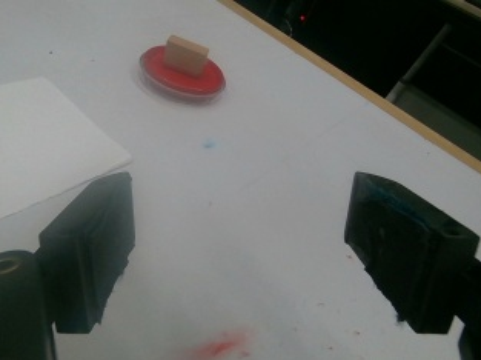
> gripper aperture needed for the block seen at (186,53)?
2.4 cm
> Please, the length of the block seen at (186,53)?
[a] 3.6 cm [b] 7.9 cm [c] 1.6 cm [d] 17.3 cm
[a]
